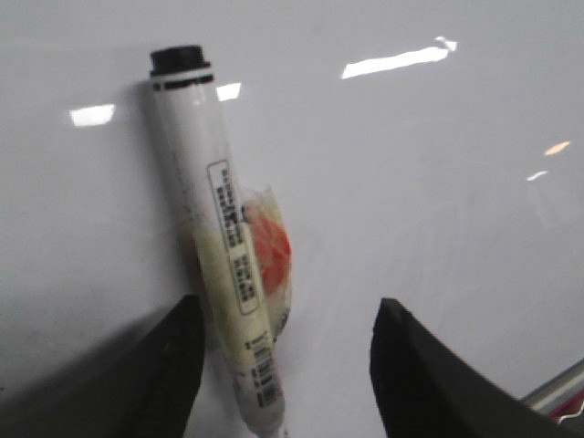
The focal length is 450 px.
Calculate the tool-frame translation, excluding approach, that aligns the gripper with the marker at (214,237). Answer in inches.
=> Left by 0.8 in, then up by 0.9 in.
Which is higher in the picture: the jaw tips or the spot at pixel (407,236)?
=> The spot at pixel (407,236).
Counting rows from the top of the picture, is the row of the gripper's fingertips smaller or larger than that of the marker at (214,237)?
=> Larger.
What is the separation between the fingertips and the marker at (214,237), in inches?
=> Approx. 1.2 in.
